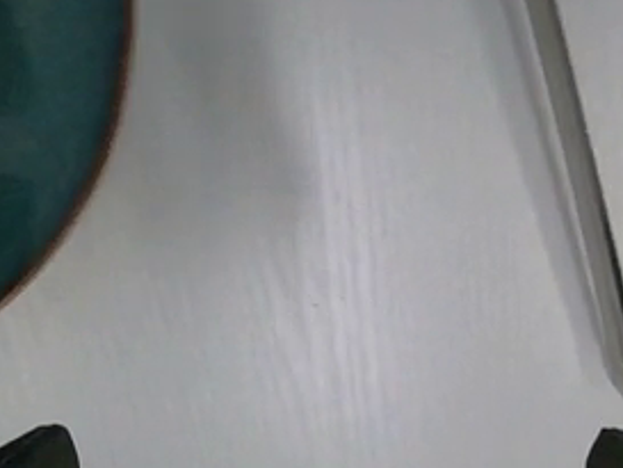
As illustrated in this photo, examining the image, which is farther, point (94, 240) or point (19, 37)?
point (94, 240)

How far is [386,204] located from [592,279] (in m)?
0.079

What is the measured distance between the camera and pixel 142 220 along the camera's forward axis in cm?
27.5

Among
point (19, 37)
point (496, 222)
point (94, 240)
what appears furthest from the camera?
point (496, 222)

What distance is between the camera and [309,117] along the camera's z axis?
277 millimetres

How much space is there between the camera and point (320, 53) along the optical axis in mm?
273

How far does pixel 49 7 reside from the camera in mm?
239

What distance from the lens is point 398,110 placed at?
0.922 feet

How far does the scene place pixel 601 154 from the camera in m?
0.295

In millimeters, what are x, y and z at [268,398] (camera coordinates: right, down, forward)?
(-14, 55, 294)

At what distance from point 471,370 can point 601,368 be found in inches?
1.96

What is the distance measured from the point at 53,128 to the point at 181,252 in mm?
57

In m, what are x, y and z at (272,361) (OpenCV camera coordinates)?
(-0.013, 0.042, 0.292)

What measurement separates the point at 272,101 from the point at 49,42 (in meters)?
0.066

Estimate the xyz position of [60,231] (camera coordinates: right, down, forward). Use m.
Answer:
(-0.067, 0.000, 0.242)

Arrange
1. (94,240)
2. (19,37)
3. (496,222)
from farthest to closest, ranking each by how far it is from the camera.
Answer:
(496,222) > (94,240) > (19,37)

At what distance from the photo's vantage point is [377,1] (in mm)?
273

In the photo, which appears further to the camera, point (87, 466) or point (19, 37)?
point (87, 466)

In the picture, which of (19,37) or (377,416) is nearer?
(19,37)

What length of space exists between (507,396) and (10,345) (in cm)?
16.7

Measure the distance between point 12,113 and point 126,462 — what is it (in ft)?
0.387

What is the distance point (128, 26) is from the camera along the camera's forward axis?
235mm

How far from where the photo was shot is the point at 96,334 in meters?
0.280
